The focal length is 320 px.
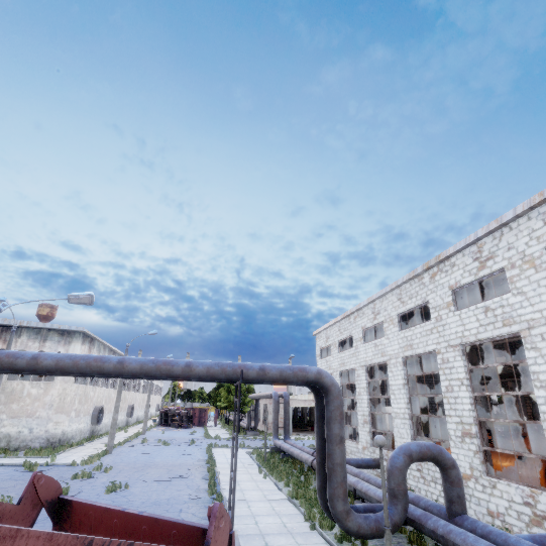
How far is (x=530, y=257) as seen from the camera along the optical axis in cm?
1177

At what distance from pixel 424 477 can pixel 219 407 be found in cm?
5394

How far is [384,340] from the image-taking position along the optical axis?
2049 cm

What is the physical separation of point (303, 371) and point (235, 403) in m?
2.48

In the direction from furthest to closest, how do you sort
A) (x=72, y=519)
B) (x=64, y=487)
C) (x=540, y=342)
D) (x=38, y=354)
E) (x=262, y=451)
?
(x=262, y=451), (x=64, y=487), (x=540, y=342), (x=38, y=354), (x=72, y=519)

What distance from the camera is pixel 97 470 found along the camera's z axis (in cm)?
1904

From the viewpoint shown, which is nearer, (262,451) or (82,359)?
(82,359)

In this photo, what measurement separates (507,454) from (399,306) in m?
8.53

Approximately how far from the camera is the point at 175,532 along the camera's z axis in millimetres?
3725

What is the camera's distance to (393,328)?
64.5ft

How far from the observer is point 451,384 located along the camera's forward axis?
14.6 m

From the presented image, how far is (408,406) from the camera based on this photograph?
17460 millimetres

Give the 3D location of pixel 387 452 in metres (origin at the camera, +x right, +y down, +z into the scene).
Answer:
(6.71, 10.70, 18.74)

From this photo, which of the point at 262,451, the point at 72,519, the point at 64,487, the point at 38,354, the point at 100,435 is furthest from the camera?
the point at 100,435

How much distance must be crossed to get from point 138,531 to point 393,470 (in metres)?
8.13

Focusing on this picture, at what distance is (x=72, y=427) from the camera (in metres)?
28.4

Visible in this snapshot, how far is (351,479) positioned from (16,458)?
78.0 ft

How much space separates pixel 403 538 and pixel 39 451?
2549 cm

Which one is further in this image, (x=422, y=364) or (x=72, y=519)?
(x=422, y=364)

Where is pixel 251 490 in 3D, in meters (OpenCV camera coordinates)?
(-1.10, 11.21, 15.97)

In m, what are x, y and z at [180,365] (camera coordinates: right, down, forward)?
(-2.72, 2.75, 9.24)

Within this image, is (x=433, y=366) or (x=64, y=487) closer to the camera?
(x=64, y=487)

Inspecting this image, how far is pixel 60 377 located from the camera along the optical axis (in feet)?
89.0
